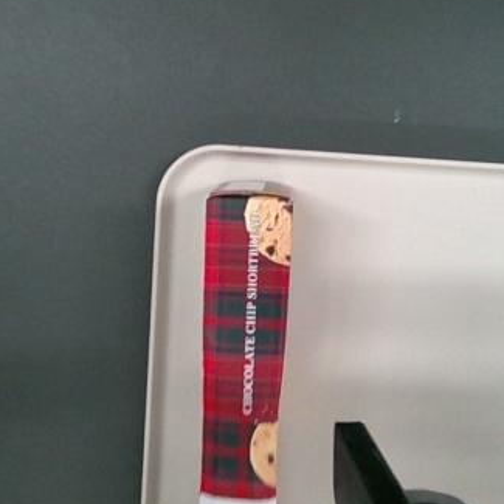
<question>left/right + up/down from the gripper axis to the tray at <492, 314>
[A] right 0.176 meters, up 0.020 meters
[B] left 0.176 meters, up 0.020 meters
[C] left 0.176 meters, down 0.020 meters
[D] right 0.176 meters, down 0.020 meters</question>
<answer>[D]</answer>
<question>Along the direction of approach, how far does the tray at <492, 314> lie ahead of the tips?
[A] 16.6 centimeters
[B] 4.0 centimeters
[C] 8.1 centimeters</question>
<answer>[A]</answer>
